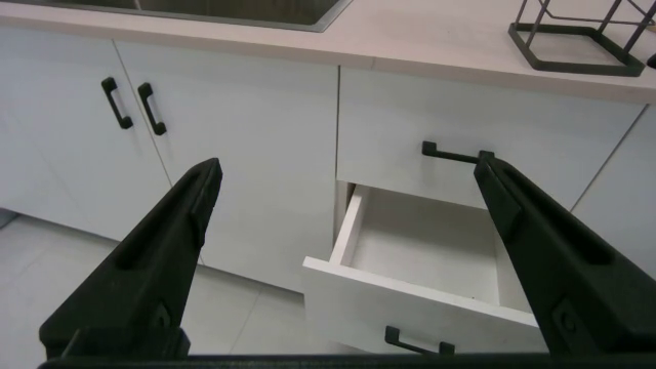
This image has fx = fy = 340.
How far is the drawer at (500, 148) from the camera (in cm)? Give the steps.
Real size ≈ 36.8 cm
Endpoints: (339, 128), (603, 161)
Size in pixels = sqrt((603 - 339)^2 + (161 - 128)^2) = 266 px
Depth = focal length * real size / size in pixels = 340 * 36.8 / 266 = 47.0 cm
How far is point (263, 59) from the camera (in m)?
0.490
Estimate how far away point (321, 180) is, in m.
0.613
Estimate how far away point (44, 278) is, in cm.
102.3
